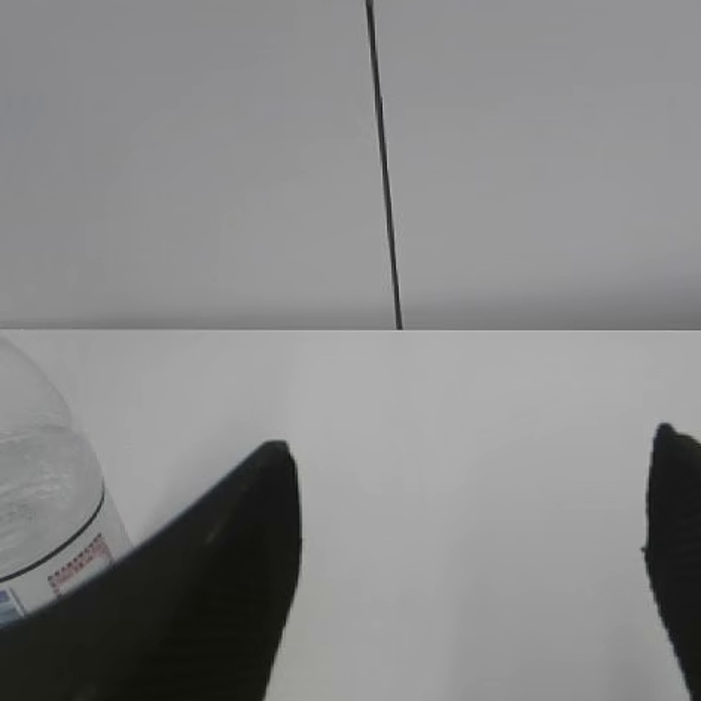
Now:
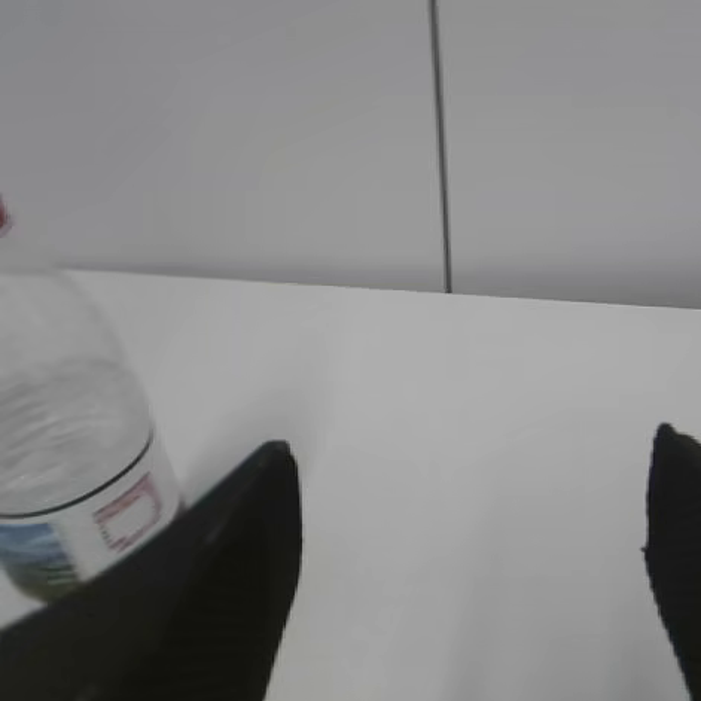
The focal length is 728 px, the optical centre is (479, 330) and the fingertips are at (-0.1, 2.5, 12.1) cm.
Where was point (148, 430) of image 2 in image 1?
[100, 491]
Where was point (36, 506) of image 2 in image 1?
out of view
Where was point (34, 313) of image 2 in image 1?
out of view
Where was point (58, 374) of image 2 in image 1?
[12, 441]
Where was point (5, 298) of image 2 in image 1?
out of view
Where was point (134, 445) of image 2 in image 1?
[87, 507]
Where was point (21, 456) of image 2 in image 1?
out of view
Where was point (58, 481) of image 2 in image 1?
[14, 548]
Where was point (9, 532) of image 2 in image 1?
out of view
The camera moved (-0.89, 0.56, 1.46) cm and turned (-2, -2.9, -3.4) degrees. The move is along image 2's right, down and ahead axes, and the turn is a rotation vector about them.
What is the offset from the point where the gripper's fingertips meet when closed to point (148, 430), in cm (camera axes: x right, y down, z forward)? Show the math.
In image 1: (100, 491)
Lens distortion: small
With the camera's turn undone = (100, 491) rotated by (2, 2.9, 3.4) degrees = (140, 440)
Disparity in y = 440 - 430 = 10 px
Pixels from centre = 440 - 330 = 110 px
Depth = (focal length * move down - pixels from centre * move ahead) / disparity = (728 * 0.56 - 110 * 1.46) / 10 = (407.68 - 160.6) / 10 = 247.08 / 10 = 24.7 cm
Right of the camera = (x - centre x) * depth / focal length = (148 - 479) * 24.7 / 728 = -11.2 cm
Down from the camera = (y - centre y) * depth / focal length = (430 - 330) * 24.7 / 728 = 3.4 cm
From the fingertips = (right, down, depth) - fingertips = (-11.2, 3.4, 24.7) - (-0.1, 2.5, 12.1) = (-11.1, 0.9, 12.6) cm
Would closing now pinch that exact spot? no
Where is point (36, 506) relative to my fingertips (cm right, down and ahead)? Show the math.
In image 1: out of view, so can't triangulate
Depth by eye ~ 22.7 cm
Right of the camera = (x - centre x) * depth / focal length = (36 - 479) * 22.7 / 728 = -13.8 cm
Down from the camera = (y - centre y) * depth / focal length = (506 - 330) * 22.7 / 728 = 5.5 cm
From the fingertips = (right, down, depth) - fingertips = (-13.8, 5.5, 22.7) - (-0.1, 2.5, 12.1) = (-13.7, 3.0, 10.6) cm
Would closing now pinch that exact spot? no
